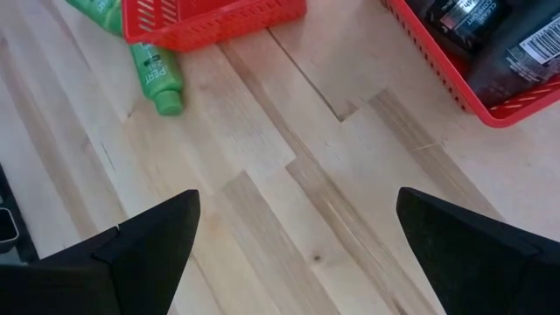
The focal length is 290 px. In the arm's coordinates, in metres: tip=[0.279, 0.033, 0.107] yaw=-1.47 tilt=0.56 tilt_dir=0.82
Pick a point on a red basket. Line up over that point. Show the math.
Red basket: at (176, 24)
Where the gripper would land: (350, 189)
Offset right in the image ≈ -0.117 m
Offset up in the image ≈ 0.121 m
Image right, in the arm's axes = (cos(yaw), sin(yaw)) = (cos(-1.47), sin(-1.47)) = (0.101, -0.995)
Image up, in the arm's axes = (-sin(yaw), cos(yaw)) = (0.995, 0.101)
Move = offset right * image right + offset up * image up = -0.117 * (0.101, -0.995) + 0.121 * (0.995, 0.101) = (0.109, 0.129) m
Target = tip + move = (0.279, 0.033) + (0.109, 0.129) = (0.388, 0.162) m
Length of the move = sqrt(0.109^2 + 0.129^2) = 0.169 m
Already lined up (within 0.02 m)? 0.169 >= 0.02, so no
